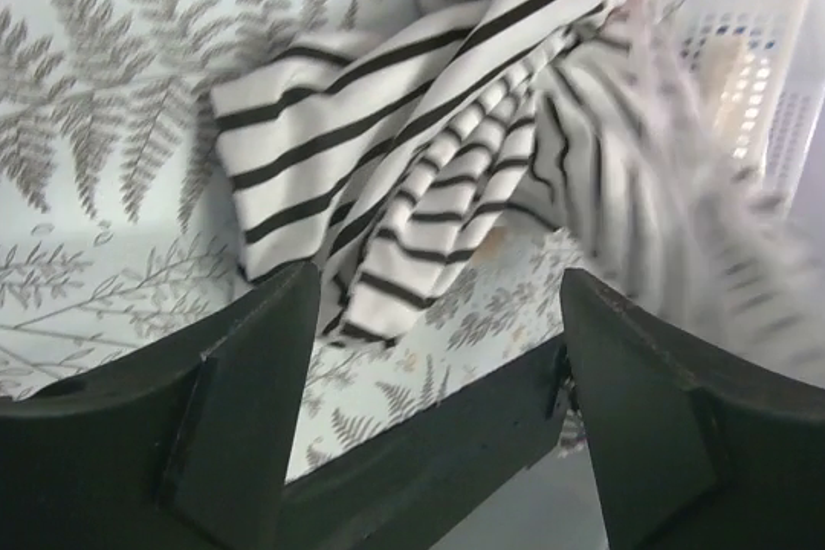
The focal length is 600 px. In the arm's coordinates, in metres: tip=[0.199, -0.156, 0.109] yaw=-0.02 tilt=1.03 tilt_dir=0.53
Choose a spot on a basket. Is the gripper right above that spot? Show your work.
Basket: at (758, 40)
Spot straight below the gripper: (243, 206)
Error right in the picture ≈ 0.416 m
Error up in the picture ≈ 0.013 m
Picture right, in the arm's axes = (cos(yaw), sin(yaw)) = (cos(-0.02), sin(-0.02)) = (1.000, -0.020)
Picture up, in the arm's axes = (-sin(yaw), cos(yaw)) = (0.020, 1.000)
Move = error right * picture right + error up * picture up = 0.416 * (1.000, -0.020) + 0.013 * (0.020, 1.000) = (0.416, 0.005) m
Target = tip + move = (0.199, -0.156) + (0.416, 0.005) = (0.615, -0.151) m
Distance to move = sqrt(0.416^2 + 0.005^2) = 0.416 m
Lined up (within 0.02 m)? 0.416 >= 0.02, so no
